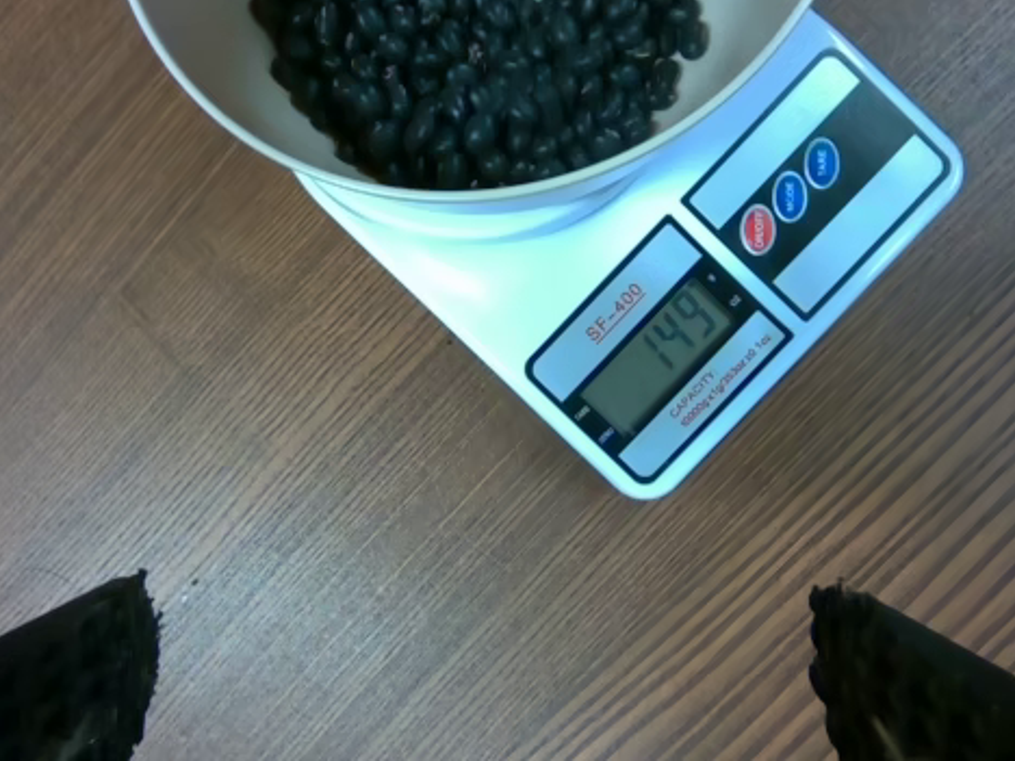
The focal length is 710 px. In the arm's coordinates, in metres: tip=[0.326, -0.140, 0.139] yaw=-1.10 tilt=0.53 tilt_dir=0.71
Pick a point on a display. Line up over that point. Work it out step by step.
Display: at (688, 326)
Going straight down, the gripper lands at: (556, 496)
Error right in the picture ≈ 0.042 m
Error up in the picture ≈ 0.057 m
Picture right, in the arm's axes = (cos(yaw), sin(yaw)) = (cos(-1.10), sin(-1.10)) = (0.454, -0.891)
Picture up, in the arm's axes = (-sin(yaw), cos(yaw)) = (0.891, 0.454)
Move = error right · picture right + error up · picture up = 0.042 · (0.454, -0.891) + 0.057 · (0.891, 0.454) = (0.070, -0.012) m
Target = tip + move = (0.326, -0.140) + (0.070, -0.012) = (0.396, -0.152) m
Length of the move = √(0.070² + (-0.012)²) = 0.071 m
Lined up already (within 0.02 m)? 0.071 ≥ 0.02, so no
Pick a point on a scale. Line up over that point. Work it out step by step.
Scale: at (640, 315)
Going straight down, the gripper lands at: (556, 496)
Error right in the picture ≈ 0.027 m
Error up in the picture ≈ 0.060 m
Picture right, in the arm's axes = (cos(yaw), sin(yaw)) = (cos(-1.10), sin(-1.10)) = (0.454, -0.891)
Picture up, in the arm's axes = (-sin(yaw), cos(yaw)) = (0.891, 0.454)
Move = error right · picture right + error up · picture up = 0.027 · (0.454, -0.891) + 0.060 · (0.891, 0.454) = (0.066, 0.003) m
Target = tip + move = (0.326, -0.140) + (0.066, 0.003) = (0.392, -0.137) m
Length of the move = √(0.066² + 0.003²) = 0.066 m
Lined up already (within 0.02 m)? 0.066 ≥ 0.02, so no
